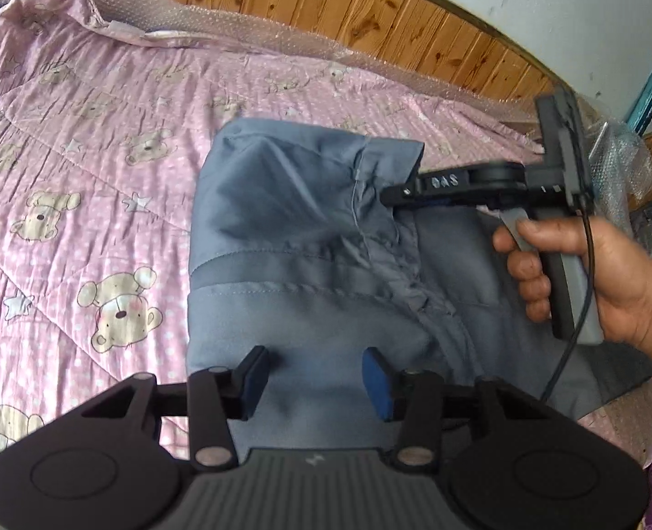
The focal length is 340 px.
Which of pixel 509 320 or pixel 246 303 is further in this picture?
pixel 509 320

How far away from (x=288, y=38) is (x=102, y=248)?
45.7 centimetres

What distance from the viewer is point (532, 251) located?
0.701ft

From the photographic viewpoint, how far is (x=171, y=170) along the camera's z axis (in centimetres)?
27.4

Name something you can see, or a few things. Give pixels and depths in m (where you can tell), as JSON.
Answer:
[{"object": "bed", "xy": [62, 172], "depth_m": 0.229}, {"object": "grey trousers", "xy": [313, 259]}, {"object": "wood-panel wall", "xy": [405, 17], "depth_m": 0.490}]

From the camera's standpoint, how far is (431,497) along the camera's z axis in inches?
1.82

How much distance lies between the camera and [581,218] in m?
0.181

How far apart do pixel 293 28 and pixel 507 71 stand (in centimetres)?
50.1

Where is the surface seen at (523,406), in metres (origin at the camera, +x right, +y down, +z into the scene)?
(0.053, 0.038, 0.073)

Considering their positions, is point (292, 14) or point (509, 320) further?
point (292, 14)

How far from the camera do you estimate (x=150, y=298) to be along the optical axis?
0.199 metres

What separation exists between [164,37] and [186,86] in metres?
0.133

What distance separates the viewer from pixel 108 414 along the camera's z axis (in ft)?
0.227

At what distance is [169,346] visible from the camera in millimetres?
184

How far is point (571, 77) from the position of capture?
0.610m

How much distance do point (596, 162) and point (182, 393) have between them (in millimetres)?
1168

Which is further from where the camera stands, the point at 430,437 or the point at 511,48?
the point at 511,48

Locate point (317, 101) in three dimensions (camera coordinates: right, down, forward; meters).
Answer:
(-0.012, -0.240, 0.453)
